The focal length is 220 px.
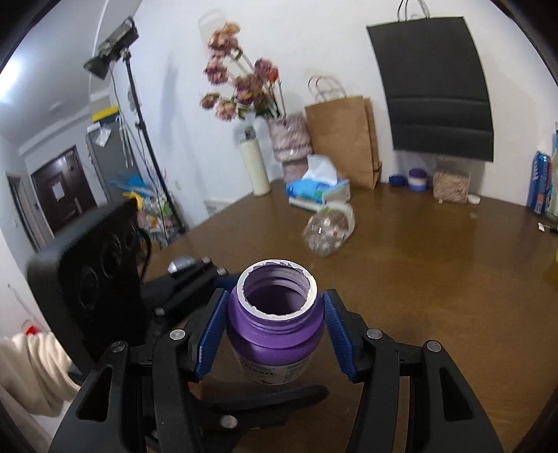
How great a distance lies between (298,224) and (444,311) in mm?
337

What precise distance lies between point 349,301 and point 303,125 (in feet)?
1.775

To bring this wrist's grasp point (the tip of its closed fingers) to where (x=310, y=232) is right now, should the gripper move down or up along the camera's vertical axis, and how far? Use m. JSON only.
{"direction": "up", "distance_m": 0.044}

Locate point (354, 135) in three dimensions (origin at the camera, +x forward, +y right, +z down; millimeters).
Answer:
(506, 216, -275)

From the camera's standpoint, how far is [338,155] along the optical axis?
0.570 meters

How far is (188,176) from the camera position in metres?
1.422

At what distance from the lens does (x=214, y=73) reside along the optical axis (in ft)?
1.513

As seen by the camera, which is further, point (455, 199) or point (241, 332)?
point (455, 199)

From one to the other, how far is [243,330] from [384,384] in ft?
0.231

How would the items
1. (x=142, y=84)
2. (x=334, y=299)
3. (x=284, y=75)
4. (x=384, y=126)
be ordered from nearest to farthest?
(x=334, y=299), (x=384, y=126), (x=284, y=75), (x=142, y=84)

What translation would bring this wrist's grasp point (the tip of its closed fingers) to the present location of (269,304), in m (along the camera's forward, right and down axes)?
(0.007, -0.005, 0.007)

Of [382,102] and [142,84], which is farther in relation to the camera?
[142,84]

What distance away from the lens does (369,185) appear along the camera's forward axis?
1.777ft

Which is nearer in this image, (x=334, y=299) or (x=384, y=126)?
(x=334, y=299)

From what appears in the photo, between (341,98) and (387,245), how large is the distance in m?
0.420

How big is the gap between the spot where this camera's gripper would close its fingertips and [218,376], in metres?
0.159

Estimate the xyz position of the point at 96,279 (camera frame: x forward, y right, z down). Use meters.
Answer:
(0.072, -0.082, 0.019)

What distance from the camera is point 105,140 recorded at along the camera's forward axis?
1.831 metres

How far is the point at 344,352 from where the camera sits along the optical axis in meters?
0.073

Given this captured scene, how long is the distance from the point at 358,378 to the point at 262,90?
660mm

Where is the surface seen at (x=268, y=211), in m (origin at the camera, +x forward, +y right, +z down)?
(0.570, -0.018, -0.070)

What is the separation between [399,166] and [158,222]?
1.836m

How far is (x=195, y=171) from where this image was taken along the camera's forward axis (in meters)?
1.321

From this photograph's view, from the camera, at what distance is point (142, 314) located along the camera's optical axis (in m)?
0.116

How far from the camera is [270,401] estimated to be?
0.078 metres

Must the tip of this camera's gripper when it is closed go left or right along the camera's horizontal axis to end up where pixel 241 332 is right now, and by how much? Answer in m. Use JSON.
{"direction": "left", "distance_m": 0.018}

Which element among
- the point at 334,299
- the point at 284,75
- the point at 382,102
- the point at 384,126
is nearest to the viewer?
the point at 334,299
